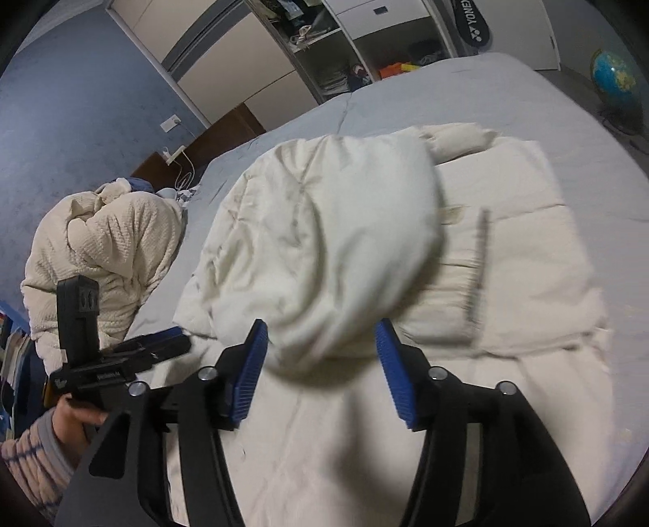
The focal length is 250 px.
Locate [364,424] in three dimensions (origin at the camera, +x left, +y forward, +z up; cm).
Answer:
(-3.0, 15.6, -11.8)

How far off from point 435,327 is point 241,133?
1241 millimetres

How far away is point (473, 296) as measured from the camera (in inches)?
6.02

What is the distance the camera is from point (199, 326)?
0.318m

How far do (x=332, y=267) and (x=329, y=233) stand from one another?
0.089ft

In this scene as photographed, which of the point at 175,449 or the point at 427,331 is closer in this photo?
the point at 427,331

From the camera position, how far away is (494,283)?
0.525 feet

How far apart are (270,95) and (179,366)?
158.0 centimetres

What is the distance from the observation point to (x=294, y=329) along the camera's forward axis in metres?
0.142

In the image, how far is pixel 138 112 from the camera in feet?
3.799

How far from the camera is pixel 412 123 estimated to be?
43.9cm

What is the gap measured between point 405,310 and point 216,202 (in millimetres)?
791

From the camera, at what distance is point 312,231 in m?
0.164

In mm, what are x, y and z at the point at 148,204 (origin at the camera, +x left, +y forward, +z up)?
(592, 686, 201)

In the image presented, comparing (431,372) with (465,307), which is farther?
(465,307)

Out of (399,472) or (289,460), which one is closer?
(399,472)

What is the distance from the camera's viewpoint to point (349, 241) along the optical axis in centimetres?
15.8

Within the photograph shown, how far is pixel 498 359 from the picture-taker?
0.449ft

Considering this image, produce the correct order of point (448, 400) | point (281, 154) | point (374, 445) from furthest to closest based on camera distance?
1. point (281, 154)
2. point (374, 445)
3. point (448, 400)

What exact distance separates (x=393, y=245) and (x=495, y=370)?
11.5 cm

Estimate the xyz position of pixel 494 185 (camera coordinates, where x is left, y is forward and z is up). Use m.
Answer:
(-0.163, 0.194, 0.075)

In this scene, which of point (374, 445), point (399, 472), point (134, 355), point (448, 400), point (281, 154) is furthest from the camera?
point (281, 154)

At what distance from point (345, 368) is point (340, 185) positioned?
0.148 metres
